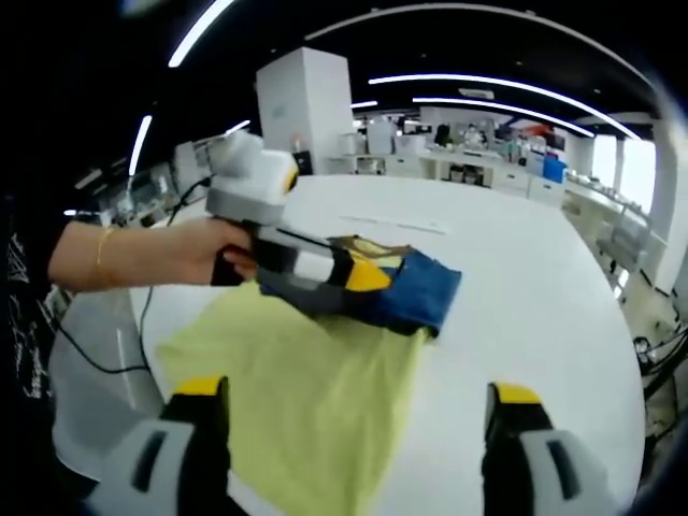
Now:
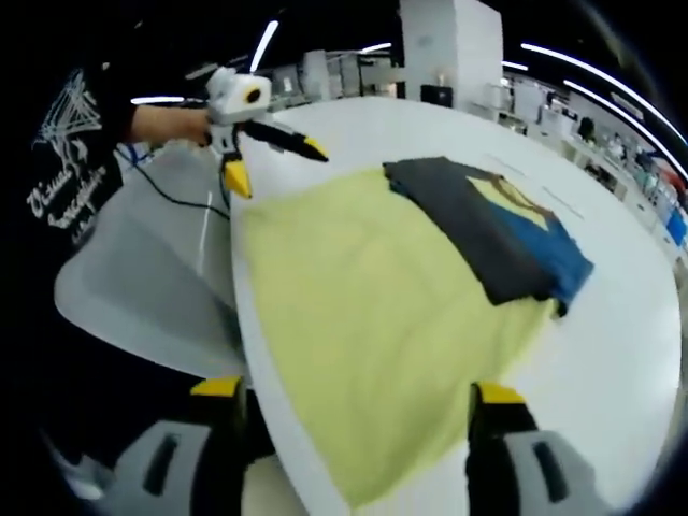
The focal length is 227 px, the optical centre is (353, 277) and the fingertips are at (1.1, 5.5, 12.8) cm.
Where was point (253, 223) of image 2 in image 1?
[168, 356]
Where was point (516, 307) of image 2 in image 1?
[389, 352]
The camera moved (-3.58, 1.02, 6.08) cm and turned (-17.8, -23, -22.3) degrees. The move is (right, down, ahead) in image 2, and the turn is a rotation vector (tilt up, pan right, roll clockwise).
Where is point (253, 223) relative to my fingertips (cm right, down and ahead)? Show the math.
In image 1: (168, 356)
Lens distortion: too large to triangulate
Depth ≈ 29.7 cm
Right of the camera ≈ -14.5 cm
Down from the camera ≈ -7.8 cm
From the fingertips = (right, down, depth) − fingertips = (-14.5, -7.8, 29.7) − (1.1, 5.5, 12.8) = (-15.6, -13.3, 16.9) cm
Between the fingers? no
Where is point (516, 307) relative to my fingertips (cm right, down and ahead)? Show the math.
In image 1: (389, 352)
Lens distortion: too large to triangulate
Depth ≈ 16.4 cm
Right of the camera ≈ 14.6 cm
Down from the camera ≈ 2.8 cm
From the fingertips = (right, down, depth) − fingertips = (14.6, 2.8, 16.4) − (1.1, 5.5, 12.8) = (13.5, -2.7, 3.6) cm
Between the fingers? no
